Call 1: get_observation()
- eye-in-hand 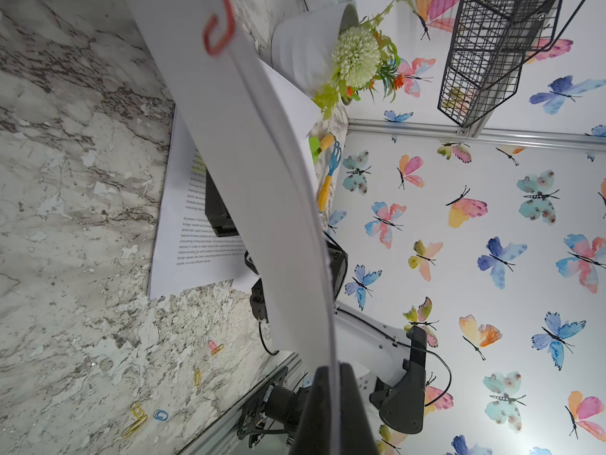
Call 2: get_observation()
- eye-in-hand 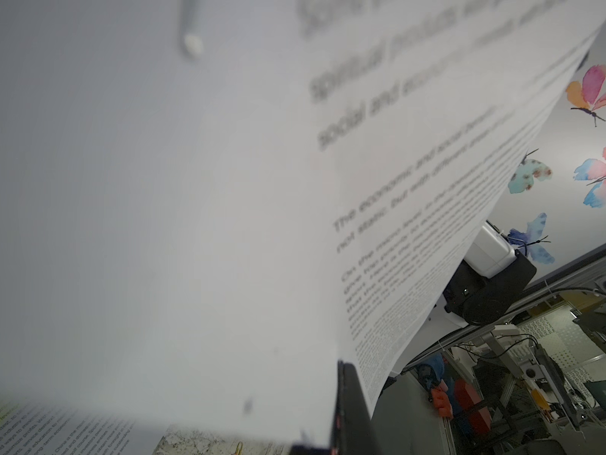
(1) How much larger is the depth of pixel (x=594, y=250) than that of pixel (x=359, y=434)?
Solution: 53.0 centimetres
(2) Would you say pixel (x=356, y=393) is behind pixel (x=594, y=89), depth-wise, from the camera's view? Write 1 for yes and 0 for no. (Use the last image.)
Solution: 0
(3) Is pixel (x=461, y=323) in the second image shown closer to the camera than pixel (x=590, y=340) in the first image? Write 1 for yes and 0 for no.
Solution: 1
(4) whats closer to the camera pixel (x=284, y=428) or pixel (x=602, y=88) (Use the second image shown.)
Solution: pixel (x=284, y=428)
